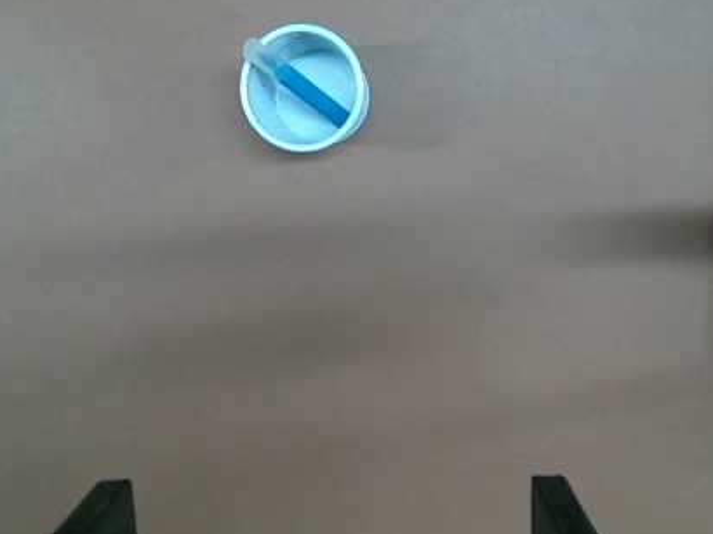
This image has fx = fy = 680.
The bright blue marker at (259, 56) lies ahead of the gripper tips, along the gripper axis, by 13.1in.
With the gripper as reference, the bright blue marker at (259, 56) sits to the left.
